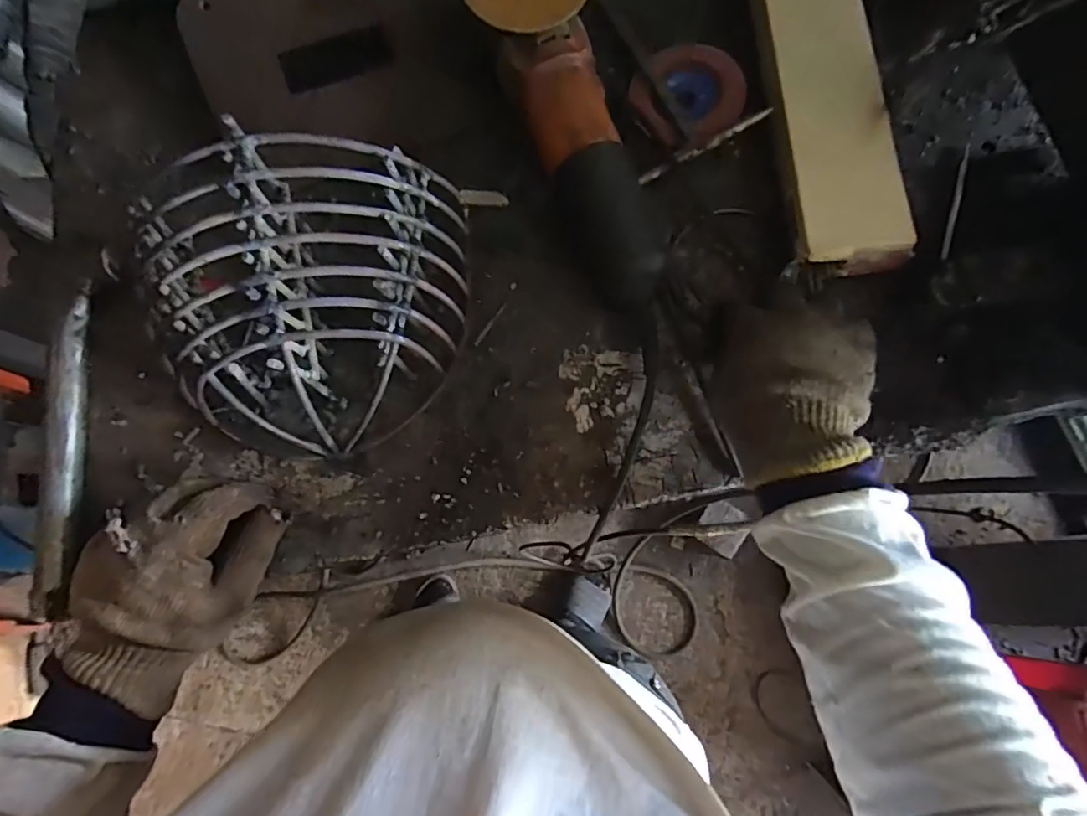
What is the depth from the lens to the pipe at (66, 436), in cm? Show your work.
Edges: (74, 298), (57, 618)
Actual size across the line of sight ≈ 22.0 cm
Size in pixels = √((74 - 57)² + (618 - 298)²) = 320 px
Focal length ≈ 560 px
Depth = focal length · actual size / size in pixels = 560 · 22.0 / 320 = 38.5 cm
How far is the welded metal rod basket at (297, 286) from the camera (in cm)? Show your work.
Edges: (297, 133), (297, 456)
Actual size across the line of sight ≈ 21.6 cm
Size in pixels = 456 - 133 = 323 px
Depth = focal length · actual size / size in pixels = 560 · 21.6 / 323 = 37.4 cm
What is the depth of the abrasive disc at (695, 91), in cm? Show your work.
Edges: (628, 95), (746, 95)
Actual size across the line of sight ≈ 10.0 cm
Size in pixels = 746 - 628 = 118 px
Depth = focal length · actual size / size in pixels = 560 · 10.0 / 118 = 47.5 cm
